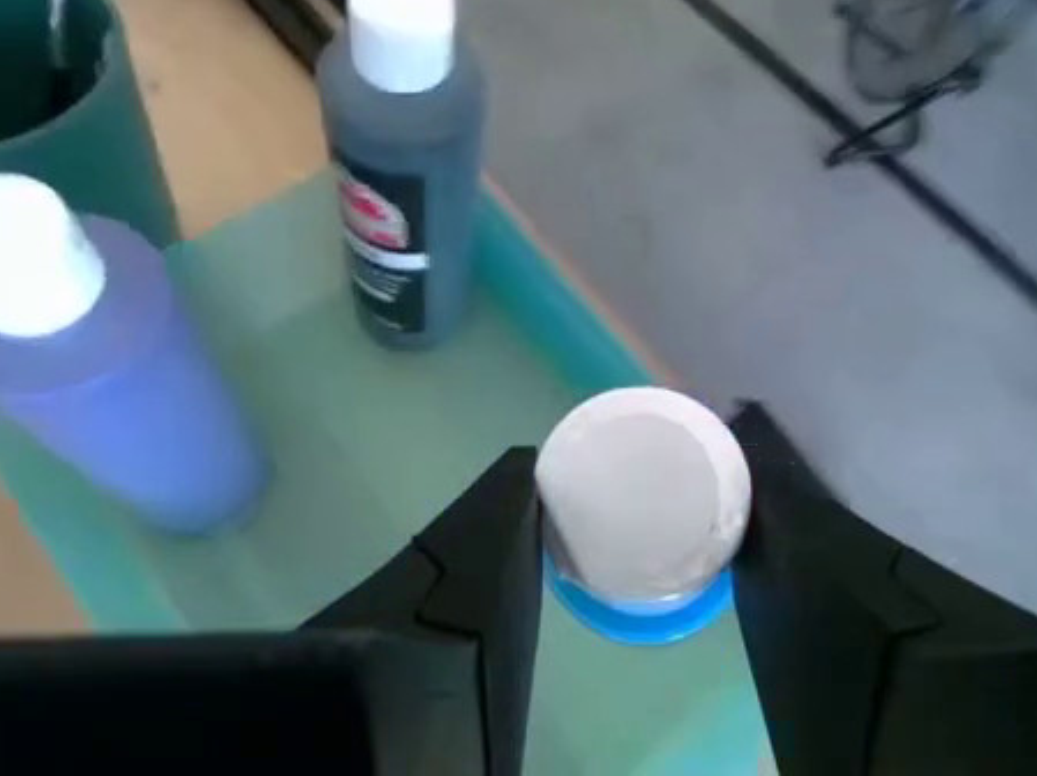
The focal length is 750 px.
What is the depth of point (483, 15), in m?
1.62
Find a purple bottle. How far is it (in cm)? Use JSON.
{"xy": [91, 384], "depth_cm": 16.7}
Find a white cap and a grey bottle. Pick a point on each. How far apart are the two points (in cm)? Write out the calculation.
White cap: at (640, 488), depth ~ 9.0 cm
Grey bottle: at (403, 181), depth ~ 22.5 cm
Gap in the image plane ~ 9.0 cm
Depth gap = 22.5 - 9.0 = 13.5 cm
Distance = sqrt(gap in the image plane**2 + depth gap**2) = sqrt(9.0**2 + 13.5**2) = 16.2 cm
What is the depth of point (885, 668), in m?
0.06
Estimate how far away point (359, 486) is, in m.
0.30
